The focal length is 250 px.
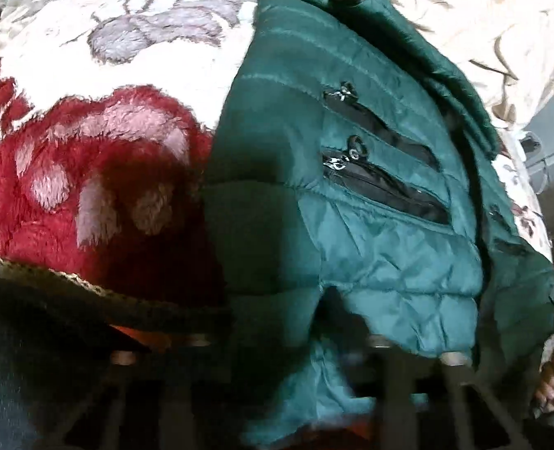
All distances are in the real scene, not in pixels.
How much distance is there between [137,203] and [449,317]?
195mm

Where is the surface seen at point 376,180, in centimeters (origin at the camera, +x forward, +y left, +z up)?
(11.7, -4.9, 2.2)

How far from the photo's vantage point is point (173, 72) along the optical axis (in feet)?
0.32

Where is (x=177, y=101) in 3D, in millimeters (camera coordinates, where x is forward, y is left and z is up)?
(98, 45, 55)

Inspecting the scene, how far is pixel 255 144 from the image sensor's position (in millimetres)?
95

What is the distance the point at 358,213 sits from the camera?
10.8 cm

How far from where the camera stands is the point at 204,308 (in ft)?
0.34

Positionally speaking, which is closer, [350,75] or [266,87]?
[266,87]

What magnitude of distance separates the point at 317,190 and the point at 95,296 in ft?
0.35

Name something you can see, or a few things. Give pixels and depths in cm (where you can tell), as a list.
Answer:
- green puffer jacket (373, 212): 11.2 cm
- floral blanket (84, 88)

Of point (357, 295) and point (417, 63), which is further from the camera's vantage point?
point (417, 63)

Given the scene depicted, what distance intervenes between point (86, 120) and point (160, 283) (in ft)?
0.27

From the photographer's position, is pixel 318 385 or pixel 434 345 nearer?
pixel 318 385

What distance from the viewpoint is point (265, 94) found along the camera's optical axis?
0.333 feet

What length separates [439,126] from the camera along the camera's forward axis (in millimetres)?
179

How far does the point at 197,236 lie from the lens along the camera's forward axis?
0.10 m

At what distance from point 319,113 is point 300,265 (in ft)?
0.23

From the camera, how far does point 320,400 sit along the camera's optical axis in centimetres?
9.9
